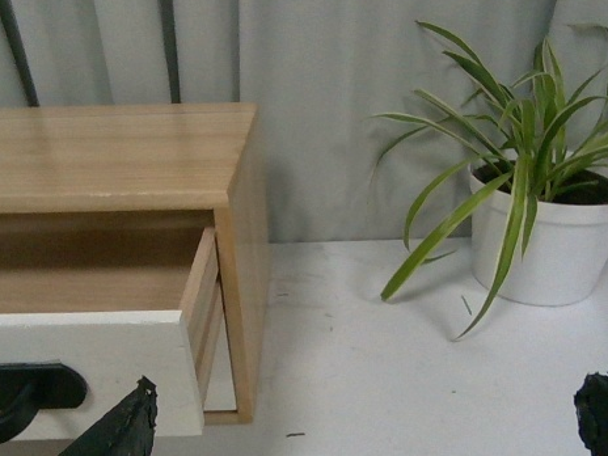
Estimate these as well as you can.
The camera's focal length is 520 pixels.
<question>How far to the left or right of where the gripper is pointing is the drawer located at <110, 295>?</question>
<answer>left: 5.8 inches</answer>
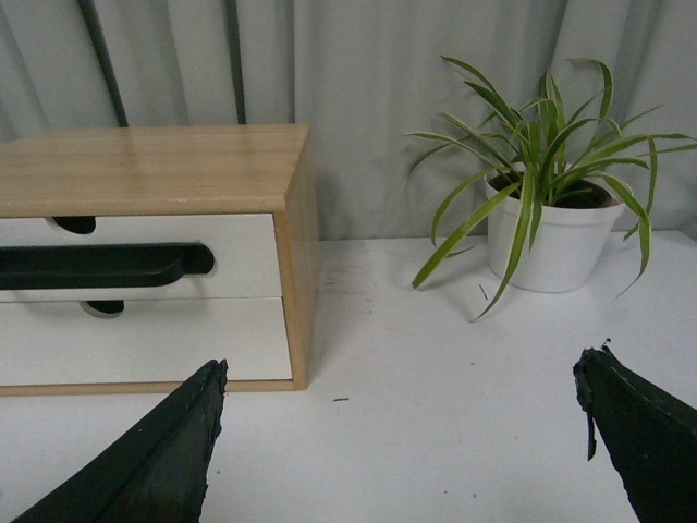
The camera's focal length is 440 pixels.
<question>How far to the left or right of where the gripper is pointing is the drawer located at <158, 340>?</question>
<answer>left: 7.2 inches</answer>
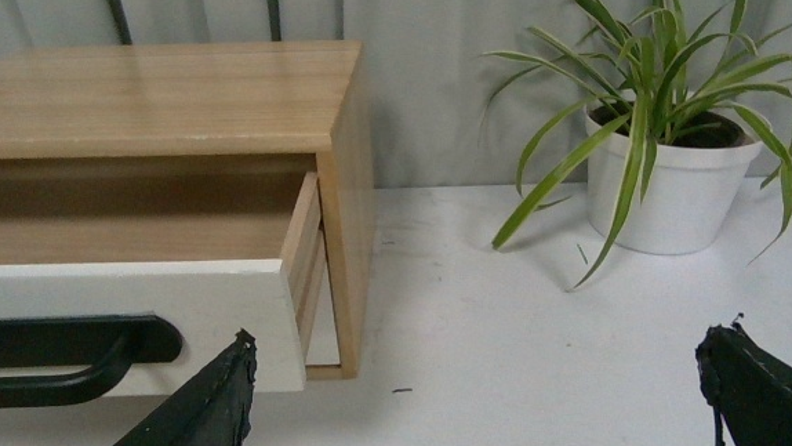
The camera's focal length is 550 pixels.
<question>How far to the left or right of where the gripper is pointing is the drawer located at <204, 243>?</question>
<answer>left: 5.9 inches</answer>
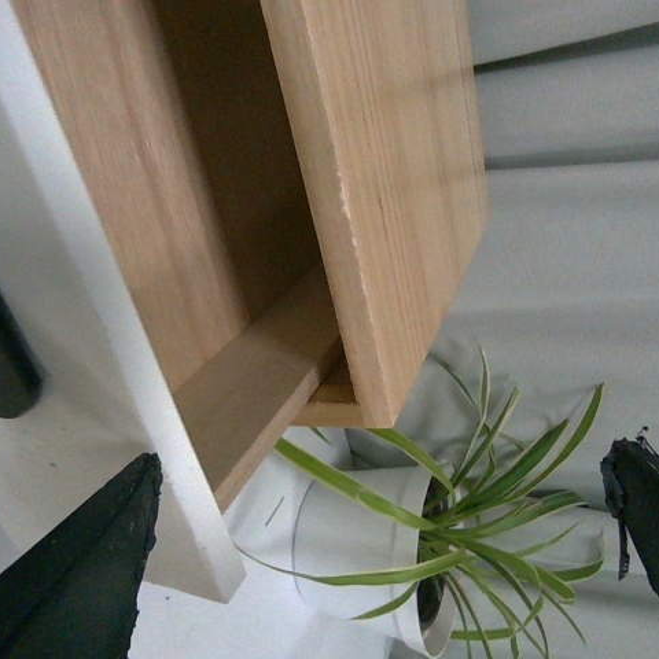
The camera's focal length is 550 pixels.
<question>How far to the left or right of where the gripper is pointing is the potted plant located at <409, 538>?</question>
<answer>right: 2.6 inches</answer>
